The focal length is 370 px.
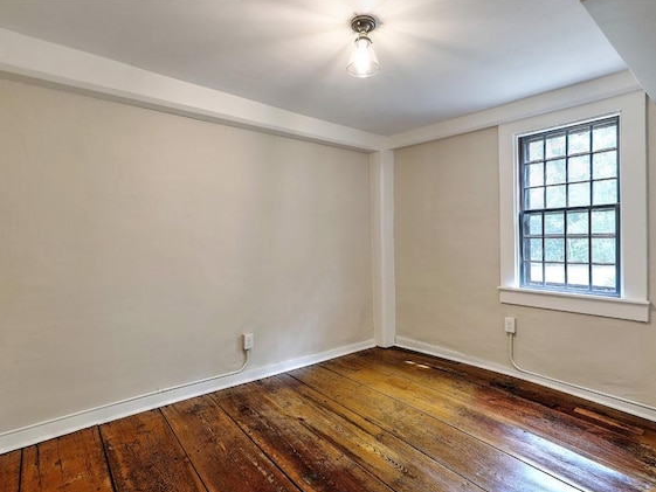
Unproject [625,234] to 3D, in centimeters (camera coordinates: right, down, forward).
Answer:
(206, -8, 250)

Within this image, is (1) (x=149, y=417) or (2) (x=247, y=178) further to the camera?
(2) (x=247, y=178)

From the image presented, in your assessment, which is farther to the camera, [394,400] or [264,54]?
[394,400]

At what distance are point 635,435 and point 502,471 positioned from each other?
1011 millimetres

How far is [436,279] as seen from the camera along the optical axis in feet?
12.3

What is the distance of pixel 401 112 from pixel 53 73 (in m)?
2.51

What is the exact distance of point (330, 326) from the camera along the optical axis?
377cm

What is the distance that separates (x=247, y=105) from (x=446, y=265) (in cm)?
237

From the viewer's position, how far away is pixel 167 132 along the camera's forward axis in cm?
274

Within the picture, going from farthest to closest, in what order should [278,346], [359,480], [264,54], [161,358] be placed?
[278,346], [161,358], [264,54], [359,480]

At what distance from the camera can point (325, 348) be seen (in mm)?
3724

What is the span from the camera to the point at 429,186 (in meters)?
3.77

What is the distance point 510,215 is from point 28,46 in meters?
3.51

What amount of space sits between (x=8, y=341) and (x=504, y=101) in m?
3.85

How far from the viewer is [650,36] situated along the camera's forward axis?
1.62m

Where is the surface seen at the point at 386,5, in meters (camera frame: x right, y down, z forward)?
(0.29, -1.17, 1.78)

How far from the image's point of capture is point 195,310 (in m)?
2.90

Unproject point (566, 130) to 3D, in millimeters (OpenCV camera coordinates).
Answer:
(1885, -913, 2860)

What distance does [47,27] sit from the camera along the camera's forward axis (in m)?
1.99

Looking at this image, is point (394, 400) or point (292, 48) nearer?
point (292, 48)

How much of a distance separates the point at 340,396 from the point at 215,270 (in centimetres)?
140

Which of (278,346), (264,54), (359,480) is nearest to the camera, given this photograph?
(359,480)

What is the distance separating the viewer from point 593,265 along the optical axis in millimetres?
2741
